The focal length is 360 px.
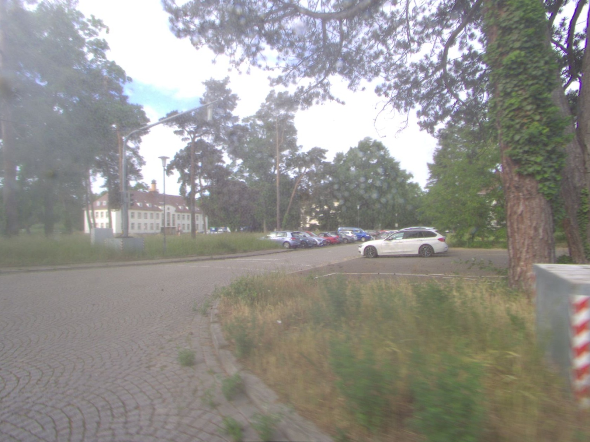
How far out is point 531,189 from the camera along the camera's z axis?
5.69 meters

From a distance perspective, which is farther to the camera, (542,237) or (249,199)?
(249,199)

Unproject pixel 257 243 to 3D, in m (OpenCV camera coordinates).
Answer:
(-2.80, 1.58, 26.36)

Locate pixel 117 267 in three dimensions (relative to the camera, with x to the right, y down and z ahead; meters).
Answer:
(-7.61, 1.90, 15.02)

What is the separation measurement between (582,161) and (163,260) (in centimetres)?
1652

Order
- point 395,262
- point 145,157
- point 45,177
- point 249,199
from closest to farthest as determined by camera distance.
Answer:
point 395,262 < point 45,177 < point 249,199 < point 145,157

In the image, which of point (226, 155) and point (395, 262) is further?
point (226, 155)

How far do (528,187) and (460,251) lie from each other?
18.0m

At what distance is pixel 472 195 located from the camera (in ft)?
78.5

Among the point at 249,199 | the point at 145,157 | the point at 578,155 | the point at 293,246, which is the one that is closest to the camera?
the point at 578,155

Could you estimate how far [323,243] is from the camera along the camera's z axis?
34.8 metres

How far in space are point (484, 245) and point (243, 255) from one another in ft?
53.2

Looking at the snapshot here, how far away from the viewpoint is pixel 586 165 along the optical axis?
6329 mm

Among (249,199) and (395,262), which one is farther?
(249,199)

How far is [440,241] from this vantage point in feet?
61.0

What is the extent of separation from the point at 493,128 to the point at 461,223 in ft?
77.6

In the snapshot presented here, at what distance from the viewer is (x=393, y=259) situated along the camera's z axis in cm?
1882

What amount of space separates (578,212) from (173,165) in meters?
33.4

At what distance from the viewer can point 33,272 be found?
13.2 metres

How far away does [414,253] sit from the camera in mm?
19032

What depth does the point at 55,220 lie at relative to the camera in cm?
2726

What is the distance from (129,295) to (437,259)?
14.3 metres

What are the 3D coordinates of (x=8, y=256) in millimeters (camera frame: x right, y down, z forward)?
(-12911, 1539, 15559)
